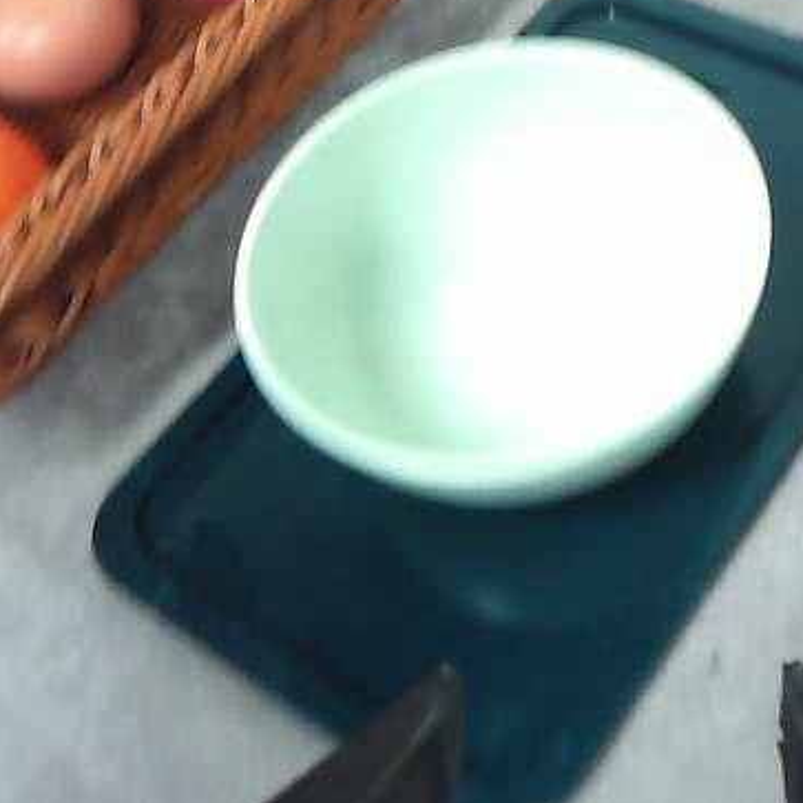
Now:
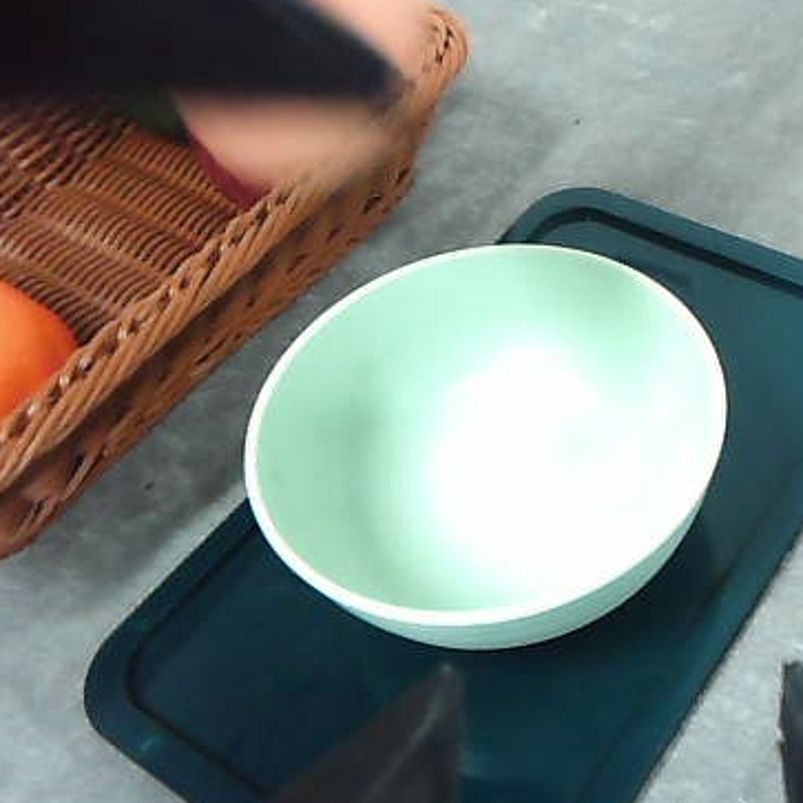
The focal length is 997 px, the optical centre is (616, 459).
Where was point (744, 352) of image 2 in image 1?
[791, 168]
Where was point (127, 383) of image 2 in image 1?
[106, 214]
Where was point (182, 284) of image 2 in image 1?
[156, 100]
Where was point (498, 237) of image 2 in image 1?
[511, 38]
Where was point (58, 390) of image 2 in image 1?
[29, 223]
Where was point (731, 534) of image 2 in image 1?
[773, 371]
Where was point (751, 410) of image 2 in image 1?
[798, 234]
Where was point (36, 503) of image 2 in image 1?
[26, 345]
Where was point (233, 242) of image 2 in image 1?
[209, 50]
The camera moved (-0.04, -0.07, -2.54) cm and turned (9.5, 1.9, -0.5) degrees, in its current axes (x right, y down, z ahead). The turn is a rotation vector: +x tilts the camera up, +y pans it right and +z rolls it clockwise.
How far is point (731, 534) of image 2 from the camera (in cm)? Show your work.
In image 1: (773, 371)
Lens distortion: small
Corrected for the turn = (773, 371) rotated by (-9.5, -1.9, 0.5) degrees = (739, 538)
Shift in x = 739 - 731 = 8 px, too small to triangulate
Estimated depth ≈ 32.0 cm
